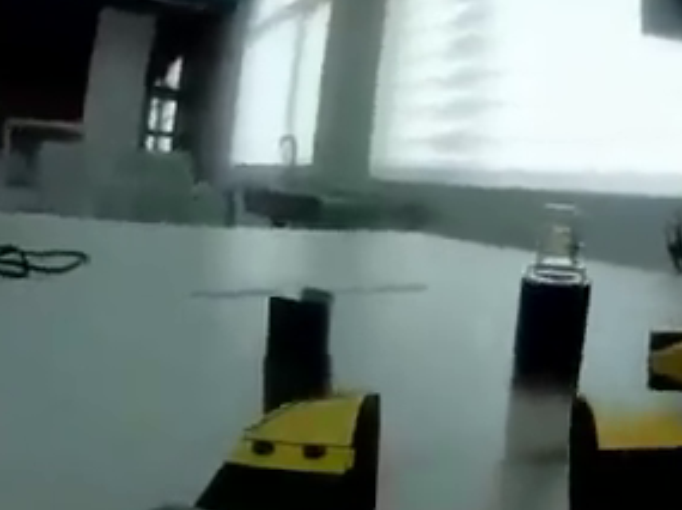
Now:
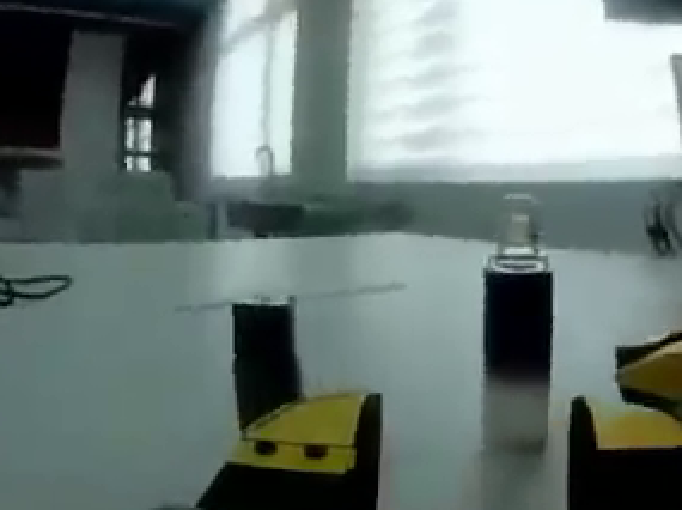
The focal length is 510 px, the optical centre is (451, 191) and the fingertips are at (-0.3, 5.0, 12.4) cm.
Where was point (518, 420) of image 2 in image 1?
[539, 430]
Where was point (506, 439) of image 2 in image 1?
[526, 449]
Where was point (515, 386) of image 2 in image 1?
[540, 397]
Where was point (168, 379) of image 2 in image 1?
[183, 366]
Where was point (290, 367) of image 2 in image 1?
[323, 365]
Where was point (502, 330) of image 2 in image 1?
[533, 341]
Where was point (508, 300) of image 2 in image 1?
[541, 311]
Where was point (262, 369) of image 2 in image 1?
[292, 366]
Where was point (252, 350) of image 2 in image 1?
[284, 346]
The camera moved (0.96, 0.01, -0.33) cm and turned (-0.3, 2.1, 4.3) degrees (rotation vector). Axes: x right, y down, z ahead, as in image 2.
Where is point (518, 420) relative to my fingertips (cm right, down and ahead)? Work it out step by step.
Same point in image 1: (539, 430)
Lens distortion: too large to triangulate
Depth ≈ 21.6 cm
Right of the camera ≈ 3.0 cm
Down from the camera ≈ 10.5 cm
Offset = (right, down, depth) - fingertips = (3.0, 10.5, 21.6) - (-0.3, 5.0, 12.4) = (3.3, 5.5, 9.2) cm
If I closed now, would that point be between the fingertips? no
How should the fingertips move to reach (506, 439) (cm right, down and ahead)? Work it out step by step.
Same point in image 1: (526, 449)
Lens distortion: too large to triangulate
Depth ≈ 21.8 cm
Right of the camera ≈ 2.5 cm
Down from the camera ≈ 11.6 cm
Offset = (right, down, depth) - fingertips = (2.5, 11.6, 21.8) - (-0.3, 5.0, 12.4) = (2.8, 6.6, 9.4) cm
If I closed now, would that point be between the fingertips? no
